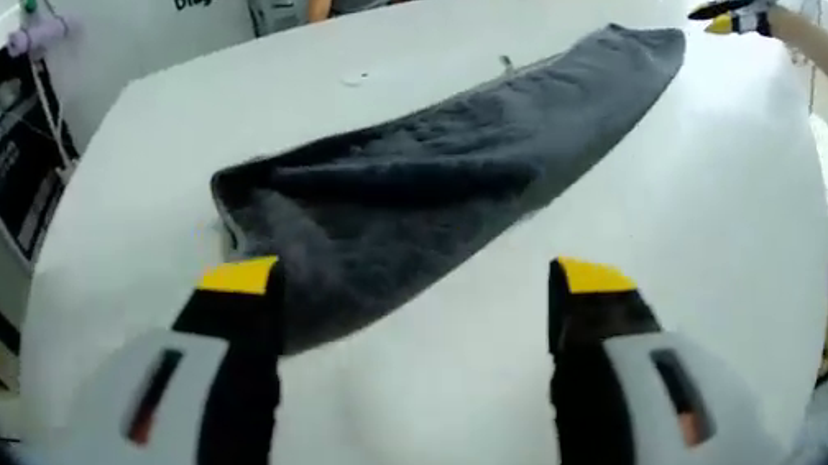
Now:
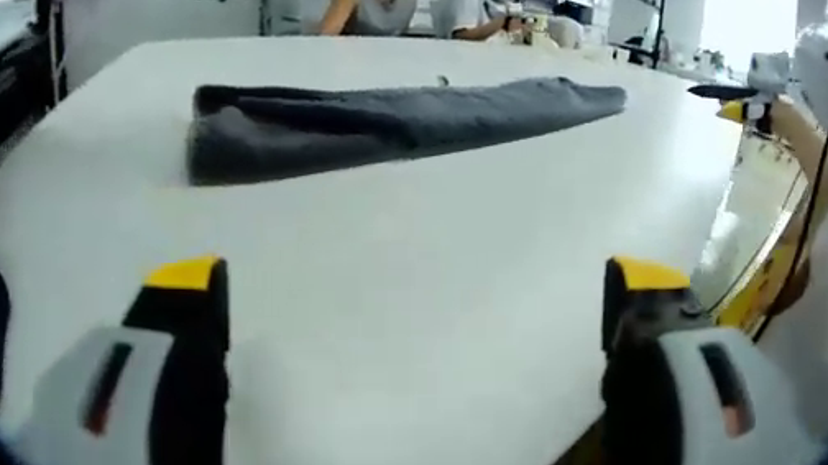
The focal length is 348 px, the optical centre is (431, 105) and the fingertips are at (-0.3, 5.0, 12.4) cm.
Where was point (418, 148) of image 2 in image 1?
[542, 187]
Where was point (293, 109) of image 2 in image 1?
[358, 176]
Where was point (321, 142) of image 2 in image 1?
[417, 223]
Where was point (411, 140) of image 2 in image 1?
[528, 181]
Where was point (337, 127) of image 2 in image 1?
[438, 197]
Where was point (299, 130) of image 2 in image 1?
[377, 208]
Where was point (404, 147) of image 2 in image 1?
[522, 192]
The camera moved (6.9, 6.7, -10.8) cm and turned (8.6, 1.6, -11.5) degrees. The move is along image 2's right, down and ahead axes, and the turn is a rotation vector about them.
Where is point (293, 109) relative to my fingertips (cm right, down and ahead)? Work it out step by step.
Match in image 1: (358, 176)
Lens distortion: small
Corrected for the turn = (358, 176) rotated by (-8.6, -1.6, 11.5) degrees = (326, 215)
Parallax in y = 215 - 109 = 106 px
Pixels from centre = 215 - 105 = 110 px
Depth = (focal length * move down - pixels from centre * move ahead) / parallax = (348 * 6.7 - 110 * (-10.8)) / 106 = (2331.6 - (-1188)) / 106 = 3519.6 / 106 = 33.2 cm
Right of the camera ≈ -14.0 cm
Down from the camera ≈ 0.4 cm
Offset = (right, down, depth) - fingertips = (-14.0, 0.4, 33.2) - (-0.3, 5.0, 12.4) = (-13.7, -4.6, 20.8) cm
Between the fingers? no
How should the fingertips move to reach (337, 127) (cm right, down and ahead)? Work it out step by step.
Match in image 1: (438, 197)
Lens distortion: small
Corrected for the turn = (438, 197) rotated by (-8.6, -1.6, 11.5) degrees = (404, 254)
Parallax in y = 254 - 127 = 127 px
Pixels from centre = 254 - 105 = 149 px
Depth = (focal length * move down - pixels from centre * move ahead) / parallax = (348 * 6.7 - 149 * (-10.8)) / 127 = (2331.6 - (-1609.2)) / 127 = 3940.8 / 127 = 31.0 cm
Right of the camera ≈ -8.6 cm
Down from the camera ≈ 2.0 cm
Offset = (right, down, depth) - fingertips = (-8.6, 2.0, 31.0) - (-0.3, 5.0, 12.4) = (-8.3, -3.0, 18.6) cm
Between the fingers? no
